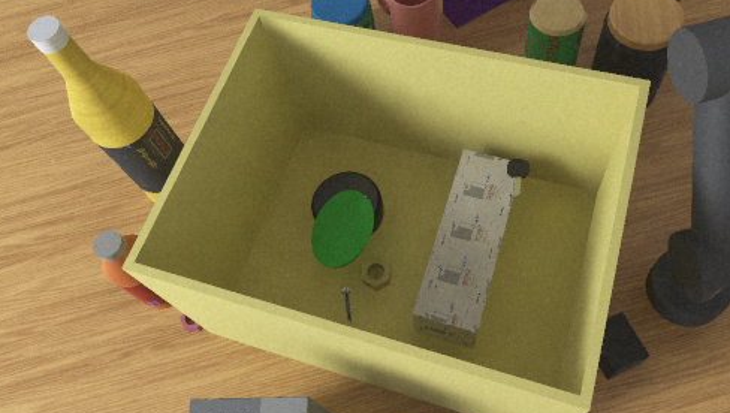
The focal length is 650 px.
- How much distance separates the camera from the bottle near (111, 109) in millimeters?
- 677 millimeters
- Is the can near (555, 29) at less than 1000 millimeters from the camera?
- yes
- How much distance separates the camera from the spot at (462, 267) in millimeters?
- 682 millimeters
- depth from camera for the spot at (220, 108)
[millimeters]
- 653 millimeters
- Estimate the camera's range to the spot at (645, 139). [millimeters]
- 800 millimeters
